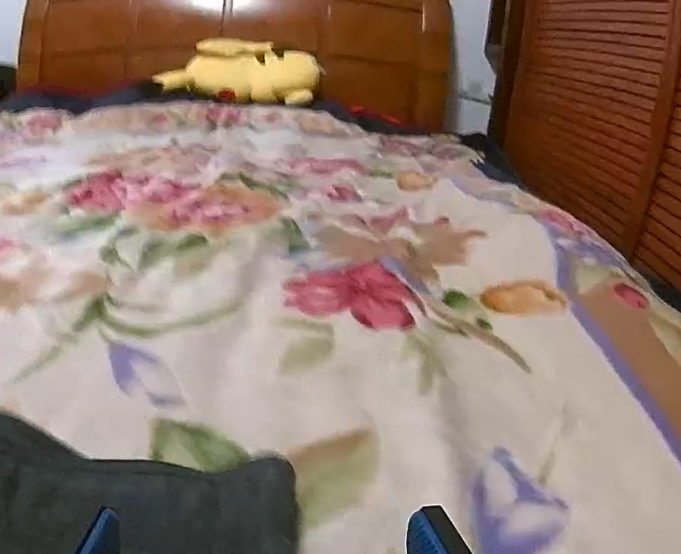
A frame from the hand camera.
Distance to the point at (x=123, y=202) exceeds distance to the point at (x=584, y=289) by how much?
About 18.5 cm.
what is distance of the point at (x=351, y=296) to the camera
About 42.9 cm.
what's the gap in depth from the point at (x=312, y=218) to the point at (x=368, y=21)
About 80.6 cm.
